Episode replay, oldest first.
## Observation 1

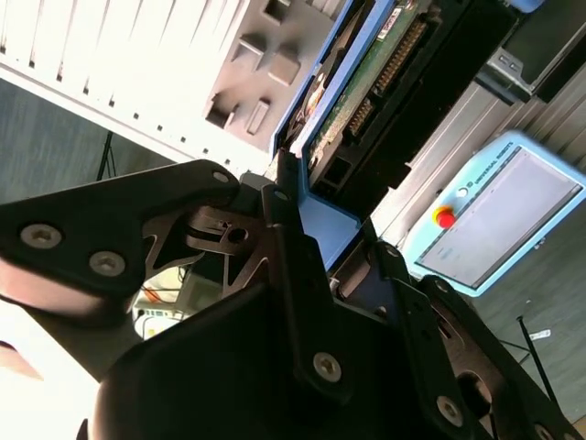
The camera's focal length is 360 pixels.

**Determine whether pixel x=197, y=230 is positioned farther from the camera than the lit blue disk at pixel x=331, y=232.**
no

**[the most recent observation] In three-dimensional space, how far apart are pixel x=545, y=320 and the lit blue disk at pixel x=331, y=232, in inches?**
93.7 in

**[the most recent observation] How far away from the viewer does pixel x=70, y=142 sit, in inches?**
57.7 in

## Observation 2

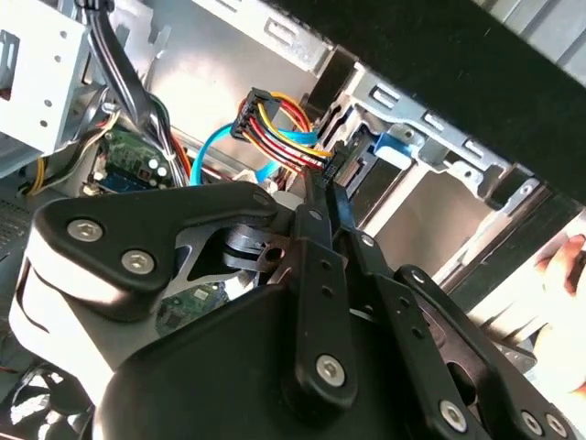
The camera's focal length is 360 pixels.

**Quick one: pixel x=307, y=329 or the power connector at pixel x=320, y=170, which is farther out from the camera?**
the power connector at pixel x=320, y=170

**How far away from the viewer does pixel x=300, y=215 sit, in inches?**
4.9 in

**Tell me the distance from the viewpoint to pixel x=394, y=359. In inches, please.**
3.1 in

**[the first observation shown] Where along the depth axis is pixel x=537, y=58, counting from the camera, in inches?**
15.9 in

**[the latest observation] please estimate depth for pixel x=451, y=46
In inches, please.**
5.0 in

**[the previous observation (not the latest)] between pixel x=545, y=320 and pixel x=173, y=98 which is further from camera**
pixel x=545, y=320

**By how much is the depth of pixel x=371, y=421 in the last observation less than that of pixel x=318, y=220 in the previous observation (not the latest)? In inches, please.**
2.6 in

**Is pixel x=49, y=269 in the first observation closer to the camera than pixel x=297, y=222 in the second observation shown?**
yes

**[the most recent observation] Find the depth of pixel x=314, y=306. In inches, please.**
3.1 in

